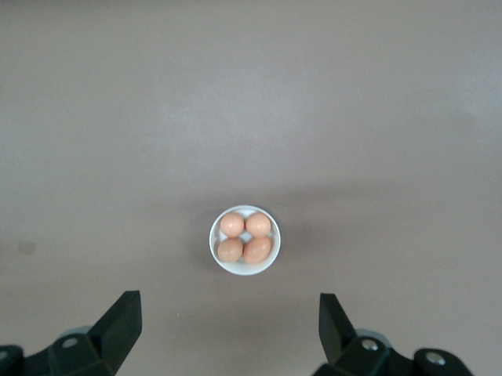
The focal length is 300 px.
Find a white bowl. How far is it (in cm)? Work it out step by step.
Location: (239, 268)
Edge pixels: (209, 240), (280, 240)
Apparent size = 280 - 209 = 71 px
Real size ~ 12.1 cm
Depth = focal length * real size / apparent size = 300 * 12.1 / 71 = 51.1 cm
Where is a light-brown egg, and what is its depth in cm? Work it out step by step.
Location: (230, 247)
Edge pixels: (217, 250), (242, 250)
Apparent size = 242 - 217 = 25 px
Real size ~ 4.2 cm
Depth = focal length * real size / apparent size = 300 * 4.2 / 25 = 50.4 cm
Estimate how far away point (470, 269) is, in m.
0.572
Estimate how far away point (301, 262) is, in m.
0.565
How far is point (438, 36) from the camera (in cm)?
52.2
